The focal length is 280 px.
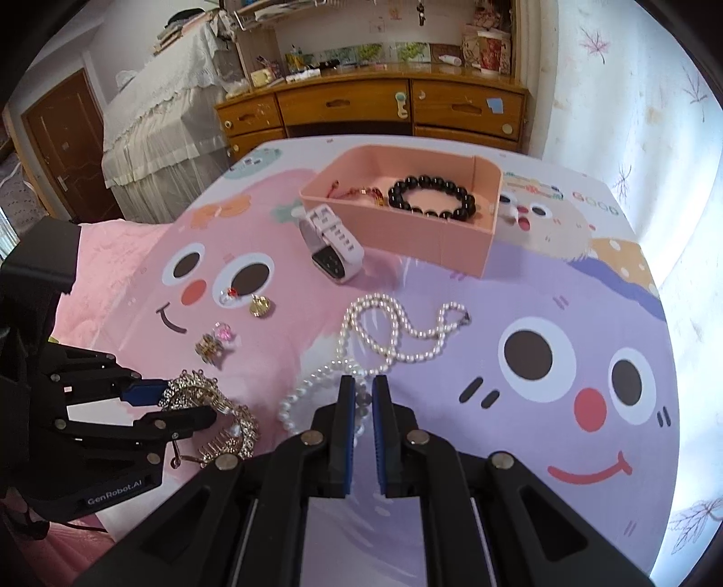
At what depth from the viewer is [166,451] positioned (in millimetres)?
159

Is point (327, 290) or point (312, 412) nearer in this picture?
point (312, 412)

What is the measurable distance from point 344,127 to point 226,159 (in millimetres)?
680

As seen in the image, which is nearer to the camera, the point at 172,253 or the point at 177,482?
the point at 177,482

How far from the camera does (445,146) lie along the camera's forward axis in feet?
1.196

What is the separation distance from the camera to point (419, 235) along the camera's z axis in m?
0.208

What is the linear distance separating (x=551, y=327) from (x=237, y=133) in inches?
50.42

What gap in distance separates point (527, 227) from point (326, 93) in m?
0.839

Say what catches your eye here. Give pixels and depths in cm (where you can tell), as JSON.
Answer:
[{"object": "bead bracelet", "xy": [432, 197]}, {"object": "dresser", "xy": [370, 108], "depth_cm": 71.5}]

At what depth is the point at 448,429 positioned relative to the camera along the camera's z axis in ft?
0.500

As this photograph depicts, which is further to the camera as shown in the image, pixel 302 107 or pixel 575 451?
pixel 302 107

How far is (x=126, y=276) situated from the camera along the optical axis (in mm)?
515

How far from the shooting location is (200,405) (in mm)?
154

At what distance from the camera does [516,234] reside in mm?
238

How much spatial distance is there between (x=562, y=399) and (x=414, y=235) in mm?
167

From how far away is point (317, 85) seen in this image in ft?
2.238

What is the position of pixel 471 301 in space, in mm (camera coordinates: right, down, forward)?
(84, -7, 202)

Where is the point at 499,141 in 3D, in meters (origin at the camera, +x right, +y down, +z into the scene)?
(0.416, -0.516, 0.650)
